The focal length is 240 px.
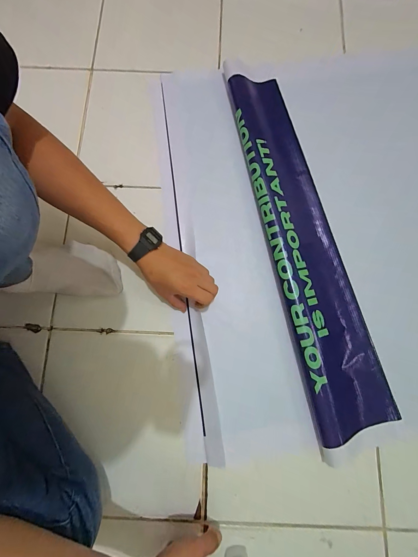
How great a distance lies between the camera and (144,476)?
16.22 inches

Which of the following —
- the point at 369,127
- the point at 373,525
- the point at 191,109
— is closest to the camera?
the point at 373,525

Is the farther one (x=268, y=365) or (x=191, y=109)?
(x=191, y=109)

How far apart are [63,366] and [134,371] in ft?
0.422

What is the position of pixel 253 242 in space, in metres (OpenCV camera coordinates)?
(0.095, -0.076, 0.514)

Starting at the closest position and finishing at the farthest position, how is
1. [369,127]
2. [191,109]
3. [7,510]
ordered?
1. [7,510]
2. [191,109]
3. [369,127]

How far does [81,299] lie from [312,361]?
1.446 ft

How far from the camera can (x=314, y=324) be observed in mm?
429

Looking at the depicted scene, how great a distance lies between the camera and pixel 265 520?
395mm

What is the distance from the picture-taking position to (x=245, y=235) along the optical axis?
526 mm

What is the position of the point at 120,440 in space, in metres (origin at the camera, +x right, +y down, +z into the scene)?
(-0.153, 0.281, 0.417)

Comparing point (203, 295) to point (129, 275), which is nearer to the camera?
point (203, 295)

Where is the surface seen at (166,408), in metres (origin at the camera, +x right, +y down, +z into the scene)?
(-0.075, 0.229, 0.425)

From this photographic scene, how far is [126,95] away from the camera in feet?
1.803

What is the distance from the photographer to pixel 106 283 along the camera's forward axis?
1.487ft

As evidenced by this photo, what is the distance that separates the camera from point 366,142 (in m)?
0.722

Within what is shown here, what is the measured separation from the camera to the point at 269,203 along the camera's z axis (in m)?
0.467

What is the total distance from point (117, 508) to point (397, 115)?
3.538 feet

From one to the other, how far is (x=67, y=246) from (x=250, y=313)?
0.389 metres

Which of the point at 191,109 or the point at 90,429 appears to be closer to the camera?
the point at 90,429

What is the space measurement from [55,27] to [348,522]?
57.45 inches

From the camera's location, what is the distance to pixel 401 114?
63.8cm

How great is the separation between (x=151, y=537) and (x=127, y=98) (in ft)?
2.788
